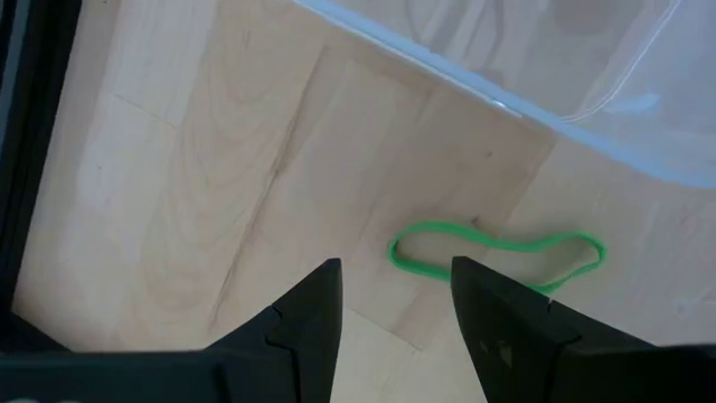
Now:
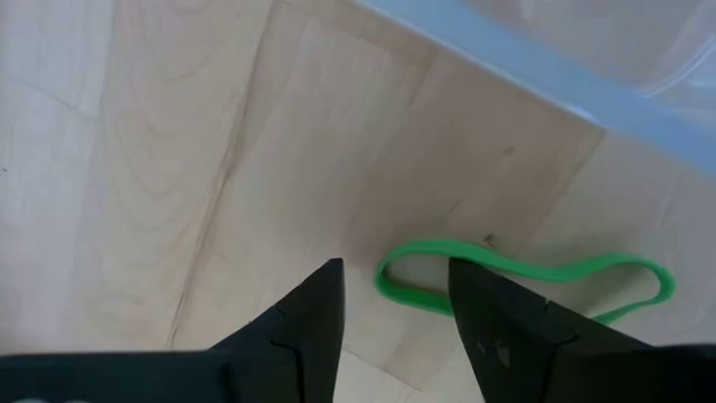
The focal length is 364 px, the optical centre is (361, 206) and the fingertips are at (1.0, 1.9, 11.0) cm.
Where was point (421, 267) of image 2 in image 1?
[425, 241]
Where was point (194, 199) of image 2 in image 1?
[248, 193]
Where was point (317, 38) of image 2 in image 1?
[352, 73]
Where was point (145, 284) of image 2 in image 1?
[199, 262]
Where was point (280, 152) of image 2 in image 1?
[318, 158]
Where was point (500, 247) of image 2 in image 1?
[483, 228]
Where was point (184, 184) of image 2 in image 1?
[241, 180]
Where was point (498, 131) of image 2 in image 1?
[480, 141]
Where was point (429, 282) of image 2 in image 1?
[429, 255]
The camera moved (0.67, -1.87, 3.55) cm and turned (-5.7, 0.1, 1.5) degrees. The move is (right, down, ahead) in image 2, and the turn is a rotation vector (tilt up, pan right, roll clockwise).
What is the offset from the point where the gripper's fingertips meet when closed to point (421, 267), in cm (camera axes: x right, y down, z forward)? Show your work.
Match in image 1: (425, 241)
Lens distortion: small
Corrected for the turn = (425, 241) rotated by (5.7, -0.1, -1.5) degrees = (424, 203)
Parallax in y = 203 - 267 = -64 px
Pixels from centre = 203 - 206 = -3 px
Depth = (focal length × move down - pixels from centre × move ahead) / parallax = (364 × (-1.87) - (-3) × 3.55) / (-64) = (-680.68 - (-10.65)) / (-64) = -670.03 / (-64) = 10.5 cm
Right of the camera = (x - centre x) × depth / focal length = (421 - 361) × 10.5 / 364 = 1.7 cm
Down from the camera = (y - centre y) × depth / focal length = (267 - 206) × 10.5 / 364 = 1.8 cm
From the fingertips = (right, down, depth) - fingertips = (1.7, 1.8, 10.5) - (1.0, 1.9, 11.0) = (0.7, -0.1, -0.5) cm
Between the fingers? yes
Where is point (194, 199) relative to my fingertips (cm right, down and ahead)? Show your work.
Match in image 1: (248, 193)
Lens distortion: small
Corrected for the turn = (248, 193) rotated by (5.7, -0.1, -1.5) degrees = (246, 159)
Parallax in x = 246 - 194 = 52 px
Pixels from centre = 246 - 361 = -115 px
Depth = (focal length × move right - pixels from centre × move ahead) / parallax = (364 × 0.67 - (-115) × 3.55) / 52 = (243.88 - (-408.25)) / 52 = 652.13 / 52 = 12.5 cm
Right of the camera = (x - centre x) × depth / focal length = (194 - 361) × 12.5 / 364 = -5.7 cm
Down from the camera = (y - centre y) × depth / focal length = (199 - 206) × 12.5 / 364 = -0.2 cm
From the fingertips = (right, down, depth) - fingertips = (-5.7, -0.2, 12.5) - (1.0, 1.9, 11.0) = (-6.7, -2.1, 1.5) cm
Between the fingers? no
